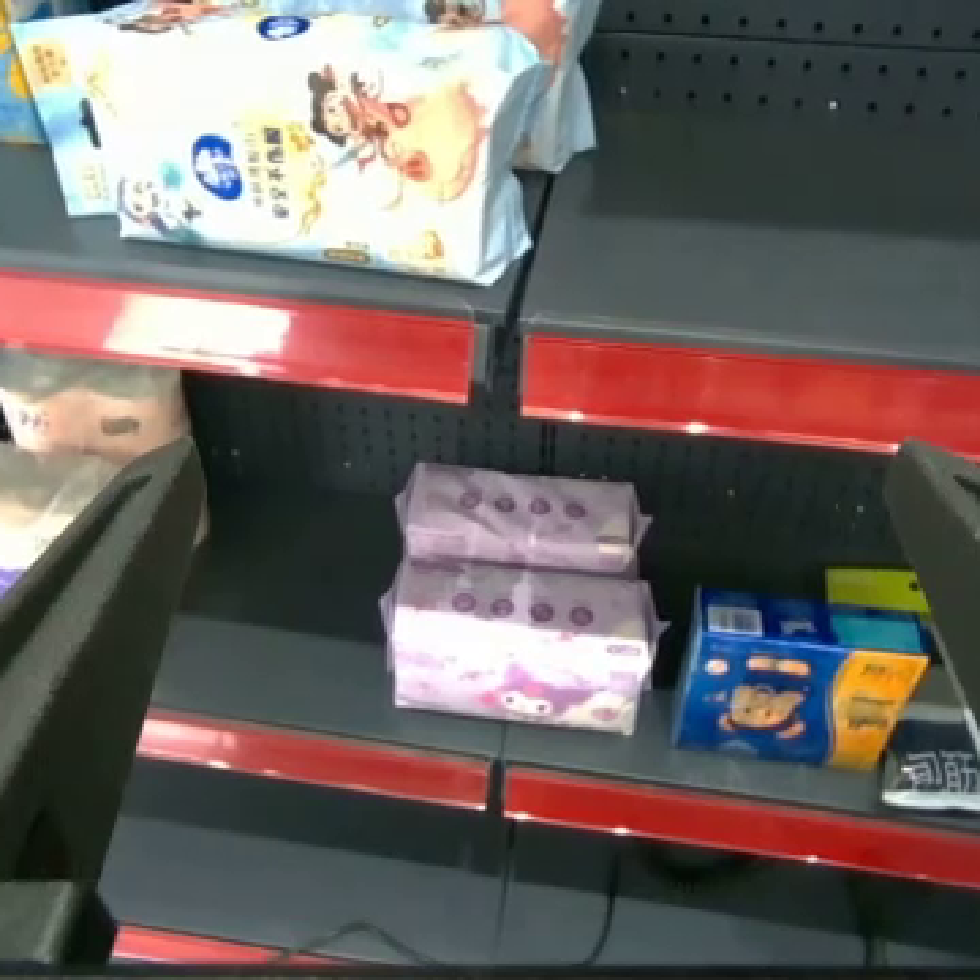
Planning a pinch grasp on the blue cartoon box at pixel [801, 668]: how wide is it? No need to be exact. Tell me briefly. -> Best guess: 16 centimeters.
